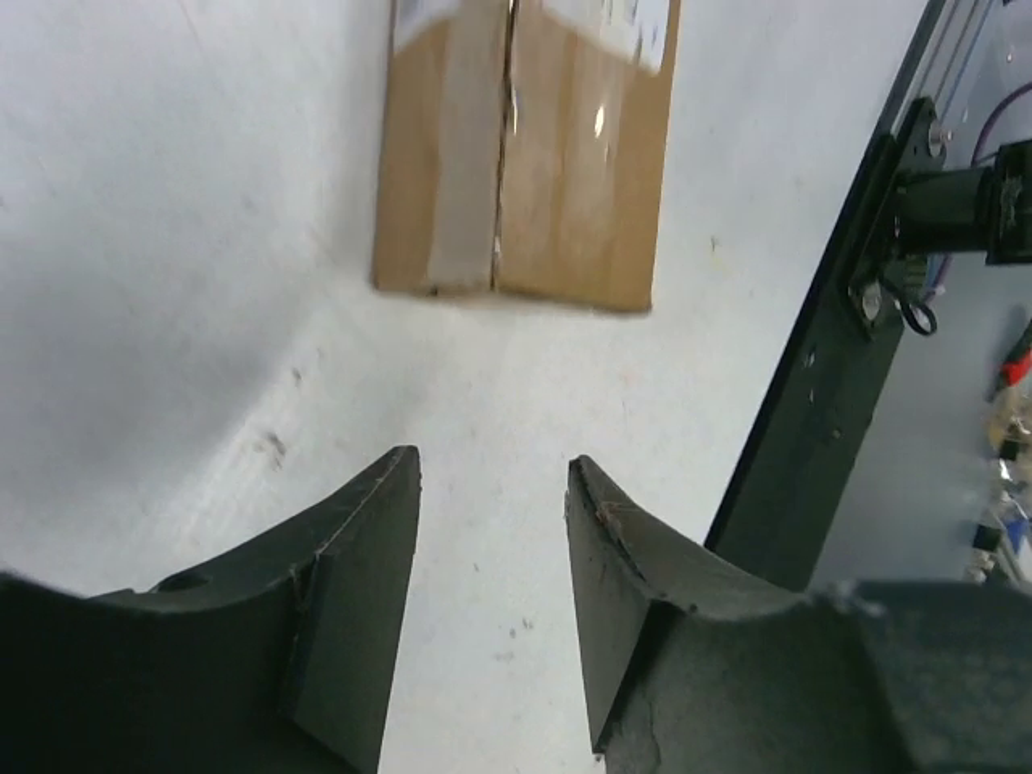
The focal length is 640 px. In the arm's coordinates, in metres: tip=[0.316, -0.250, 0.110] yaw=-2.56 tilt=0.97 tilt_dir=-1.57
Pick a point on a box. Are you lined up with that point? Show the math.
Box: pixel (528, 113)
Going straight down, the gripper lands at: (327, 412)
Error right in the image ≈ 0.034 m
Error up in the image ≈ 0.094 m
Image right, in the arm's axes = (cos(yaw), sin(yaw)) = (cos(-2.56), sin(-2.56)) = (-0.836, -0.549)
Image up, in the arm's axes = (-sin(yaw), cos(yaw)) = (0.549, -0.836)
Move = error right × image right + error up × image up = 0.034 × (-0.836, -0.549) + 0.094 × (0.549, -0.836) = (0.023, -0.097) m
Target = tip + move = (0.316, -0.250) + (0.023, -0.097) = (0.339, -0.347) m
Distance to move = √(0.023² + (-0.097)²) = 0.100 m
Lined up (within 0.02 m)? 0.100 ≥ 0.02, so no
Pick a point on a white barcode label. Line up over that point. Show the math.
White barcode label: pixel (629, 28)
Going straight down, the gripper lands at: (327, 412)
Error right in the image ≈ 0.075 m
Error up in the image ≈ 0.127 m
Image right, in the arm's axes = (cos(yaw), sin(yaw)) = (cos(-2.56), sin(-2.56)) = (-0.836, -0.549)
Image up, in the arm's axes = (-sin(yaw), cos(yaw)) = (0.549, -0.836)
Move = error right × image right + error up × image up = 0.075 × (-0.836, -0.549) + 0.127 × (0.549, -0.836) = (0.007, -0.147) m
Target = tip + move = (0.316, -0.250) + (0.007, -0.147) = (0.323, -0.397) m
Distance to move = √(0.007² + (-0.147)²) = 0.147 m
Lined up already (within 0.02 m)? 0.147 ≥ 0.02, so no
